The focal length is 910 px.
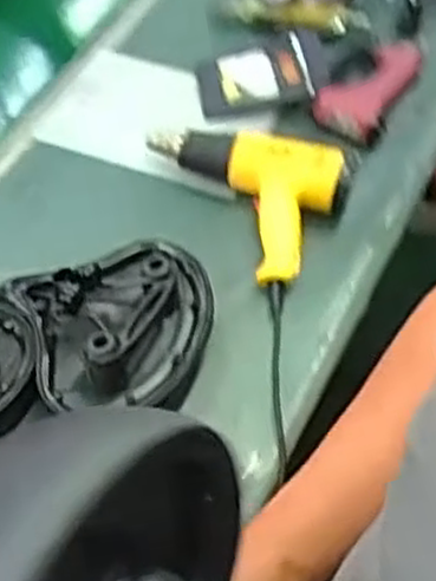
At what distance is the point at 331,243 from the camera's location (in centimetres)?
117.6

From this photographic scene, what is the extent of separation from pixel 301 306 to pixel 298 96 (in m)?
0.370

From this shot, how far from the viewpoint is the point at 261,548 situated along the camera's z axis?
1.506 ft

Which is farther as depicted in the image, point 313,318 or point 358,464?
point 313,318

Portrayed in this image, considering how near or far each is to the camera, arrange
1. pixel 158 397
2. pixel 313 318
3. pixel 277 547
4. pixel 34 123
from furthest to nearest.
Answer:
pixel 34 123, pixel 313 318, pixel 158 397, pixel 277 547

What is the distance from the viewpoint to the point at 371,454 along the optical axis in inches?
19.52

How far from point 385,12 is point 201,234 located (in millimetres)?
530

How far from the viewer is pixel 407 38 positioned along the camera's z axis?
1441 mm

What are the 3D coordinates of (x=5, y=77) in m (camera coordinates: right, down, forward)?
(-0.476, -0.478, 2.010)

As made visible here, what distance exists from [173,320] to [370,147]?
445 millimetres

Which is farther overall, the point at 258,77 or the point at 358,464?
the point at 258,77

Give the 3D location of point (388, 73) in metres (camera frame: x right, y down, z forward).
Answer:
(0.244, -0.315, 1.375)

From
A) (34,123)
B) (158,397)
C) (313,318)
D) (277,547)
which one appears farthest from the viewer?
(34,123)

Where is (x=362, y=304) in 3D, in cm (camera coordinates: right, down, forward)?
(18.1, 1.8, 118.2)

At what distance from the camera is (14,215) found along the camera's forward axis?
1175 mm

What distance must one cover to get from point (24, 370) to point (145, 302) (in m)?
0.148

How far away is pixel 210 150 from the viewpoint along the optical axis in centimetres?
122.3

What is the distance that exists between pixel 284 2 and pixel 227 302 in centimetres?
59.3

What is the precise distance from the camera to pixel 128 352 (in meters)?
0.953

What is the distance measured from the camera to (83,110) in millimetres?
1303

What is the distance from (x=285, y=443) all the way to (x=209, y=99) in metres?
0.563

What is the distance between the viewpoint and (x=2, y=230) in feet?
3.824

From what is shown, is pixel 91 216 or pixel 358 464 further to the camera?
pixel 91 216
